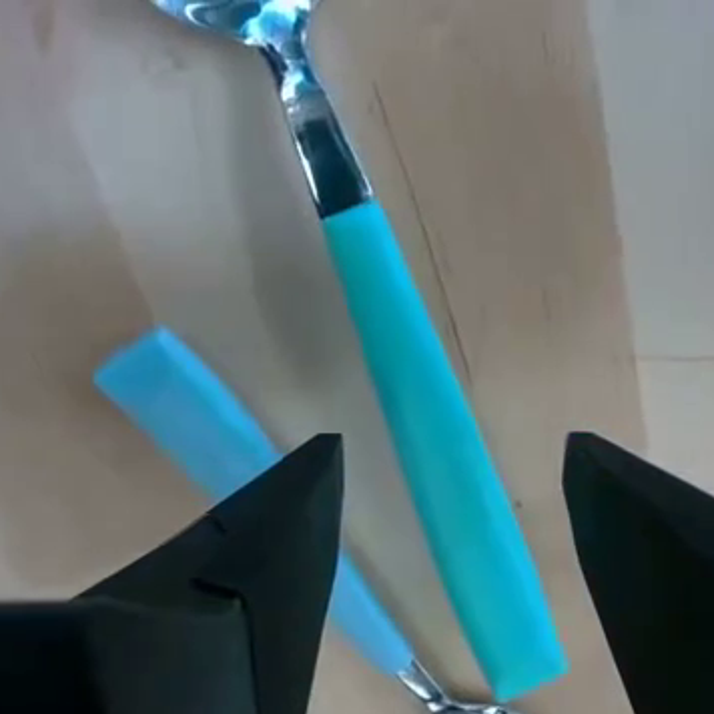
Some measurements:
In the camera view, does sliding the teal-green-handled spoon near (422, 434) toward the pale blue handle near (203, 434) mean moving it right or left?
Answer:
Left.
To approach the pale blue handle near (203, 434) from its side facing away from the gripper, should you come in from the right or left, in the camera's view?
Answer:
Left.
